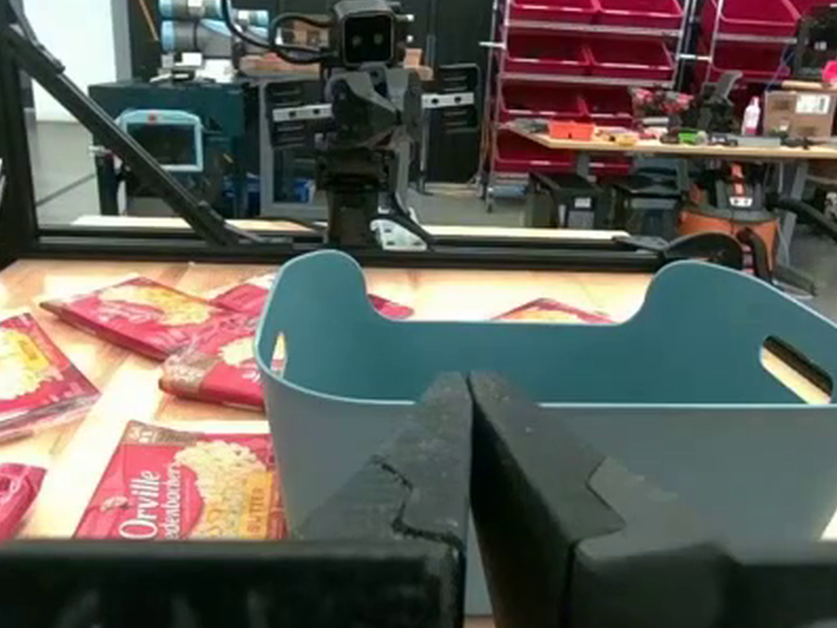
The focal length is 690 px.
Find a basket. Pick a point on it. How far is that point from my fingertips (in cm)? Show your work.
Where the fingertips would meet: at (459, 398), depth: about 10.9 cm
Basket: at (637, 3), depth: about 427.1 cm
Ahead = object depth - fingertip depth = 427.1 - 10.9 = 416.2 cm
Right of the fingertips: about 152.1 cm
Down from the fingertips: about -176.4 cm
Distance = sqrt(ahead^2 + right^2 + down^2) = sqrt(416.2^2 + 152.1^2 + (-176.4)^2) = 476.9 cm
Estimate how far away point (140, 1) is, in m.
4.527
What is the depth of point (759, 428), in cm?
24.3
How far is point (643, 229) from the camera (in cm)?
306.2
